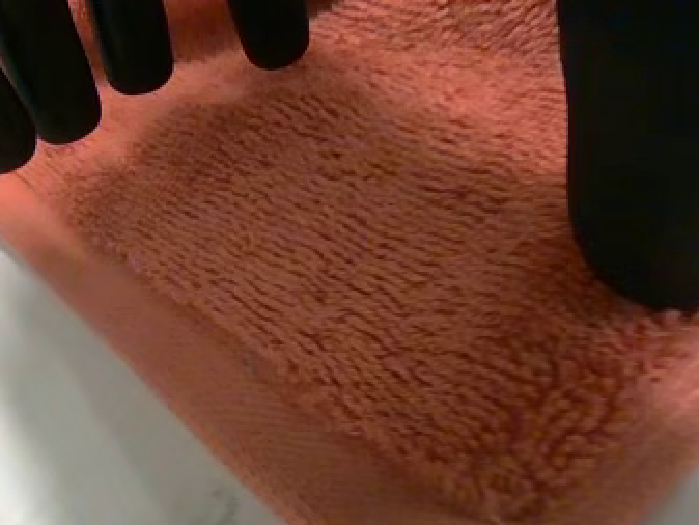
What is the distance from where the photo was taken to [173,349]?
126 mm

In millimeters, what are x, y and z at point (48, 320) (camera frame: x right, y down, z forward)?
(-59, 12, 154)

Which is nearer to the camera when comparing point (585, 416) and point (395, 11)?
point (585, 416)

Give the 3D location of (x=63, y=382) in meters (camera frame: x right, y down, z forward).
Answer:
(-0.051, 0.022, 0.140)

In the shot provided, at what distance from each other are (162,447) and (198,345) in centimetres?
1.6

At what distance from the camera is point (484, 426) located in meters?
0.10

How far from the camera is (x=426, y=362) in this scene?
0.11 metres

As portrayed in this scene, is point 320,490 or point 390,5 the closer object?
point 320,490

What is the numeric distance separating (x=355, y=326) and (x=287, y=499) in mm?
27

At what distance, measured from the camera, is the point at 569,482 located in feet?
0.30

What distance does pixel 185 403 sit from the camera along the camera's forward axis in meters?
0.12

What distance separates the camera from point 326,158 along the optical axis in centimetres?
14.1

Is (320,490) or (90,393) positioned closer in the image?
(320,490)

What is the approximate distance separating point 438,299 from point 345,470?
0.089 feet

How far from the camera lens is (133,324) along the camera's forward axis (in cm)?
13.3

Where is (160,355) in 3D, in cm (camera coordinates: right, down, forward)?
(-3.0, 1.5, 12.6)

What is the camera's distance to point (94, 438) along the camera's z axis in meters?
0.13

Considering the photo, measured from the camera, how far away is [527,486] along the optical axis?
0.09m

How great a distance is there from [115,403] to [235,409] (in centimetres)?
2.9

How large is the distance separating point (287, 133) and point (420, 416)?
0.07 m

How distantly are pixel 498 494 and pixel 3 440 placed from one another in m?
0.09
